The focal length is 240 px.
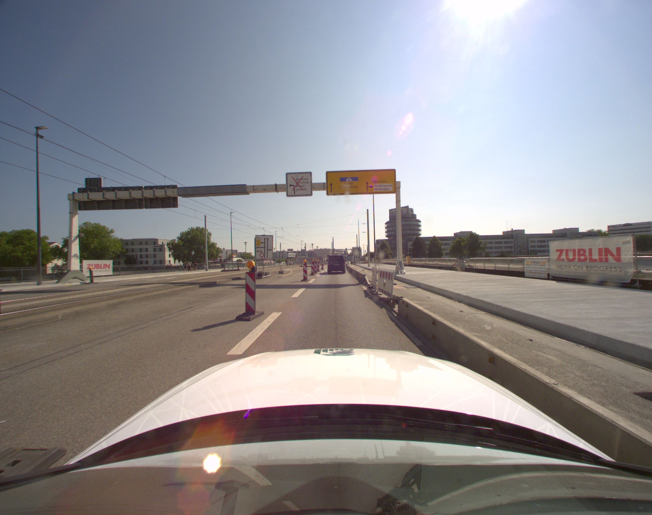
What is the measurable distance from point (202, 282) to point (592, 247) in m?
19.1

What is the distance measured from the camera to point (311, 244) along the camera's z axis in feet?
167

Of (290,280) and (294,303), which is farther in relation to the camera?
(290,280)

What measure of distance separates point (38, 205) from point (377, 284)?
88.0ft

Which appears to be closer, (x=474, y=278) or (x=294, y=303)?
(x=294, y=303)

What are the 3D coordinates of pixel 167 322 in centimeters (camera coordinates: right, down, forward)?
(-399, 160, 598)

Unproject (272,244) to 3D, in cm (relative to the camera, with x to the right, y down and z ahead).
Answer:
(-487, -98, 2038)

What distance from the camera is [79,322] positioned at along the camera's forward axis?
232 inches

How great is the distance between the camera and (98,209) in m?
22.0

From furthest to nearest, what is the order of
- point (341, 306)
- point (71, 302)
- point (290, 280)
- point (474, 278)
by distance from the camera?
point (290, 280) → point (474, 278) → point (71, 302) → point (341, 306)

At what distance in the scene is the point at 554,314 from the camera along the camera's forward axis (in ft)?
17.9

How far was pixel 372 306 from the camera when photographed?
750 centimetres

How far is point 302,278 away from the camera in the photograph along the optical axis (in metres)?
18.7

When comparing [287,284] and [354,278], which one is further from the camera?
[354,278]

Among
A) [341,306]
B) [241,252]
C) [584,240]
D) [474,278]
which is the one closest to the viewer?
[341,306]

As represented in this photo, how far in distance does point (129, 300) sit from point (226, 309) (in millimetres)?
4010

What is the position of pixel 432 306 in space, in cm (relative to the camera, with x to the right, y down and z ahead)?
(307, 152, 739)

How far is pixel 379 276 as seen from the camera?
10301mm

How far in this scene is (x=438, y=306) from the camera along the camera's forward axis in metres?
7.34

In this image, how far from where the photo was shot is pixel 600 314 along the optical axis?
5.23 m

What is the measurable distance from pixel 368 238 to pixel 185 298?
34.5m

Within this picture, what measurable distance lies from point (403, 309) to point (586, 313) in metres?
3.92

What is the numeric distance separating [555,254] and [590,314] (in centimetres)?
845
